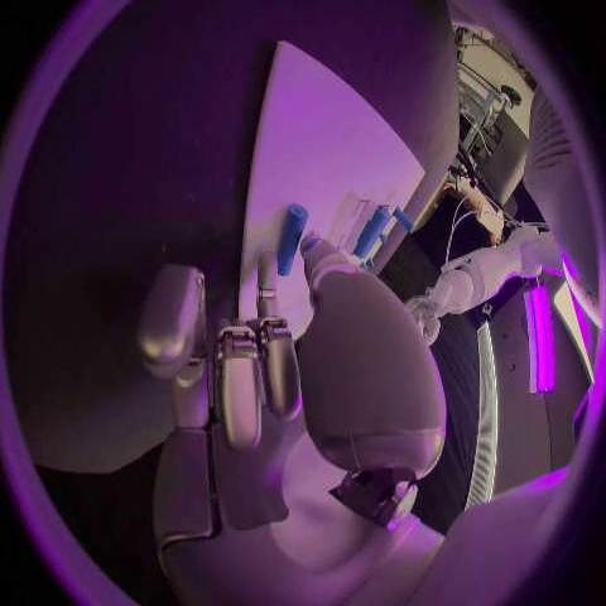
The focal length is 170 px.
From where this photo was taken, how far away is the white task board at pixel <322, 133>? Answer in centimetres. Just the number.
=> 8.9
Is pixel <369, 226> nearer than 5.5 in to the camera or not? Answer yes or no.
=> no
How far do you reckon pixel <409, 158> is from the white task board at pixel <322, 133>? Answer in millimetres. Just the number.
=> 194
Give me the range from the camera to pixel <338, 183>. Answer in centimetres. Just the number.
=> 13.3
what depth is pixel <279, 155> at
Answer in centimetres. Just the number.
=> 8.4
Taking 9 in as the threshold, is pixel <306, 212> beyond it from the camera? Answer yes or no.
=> no
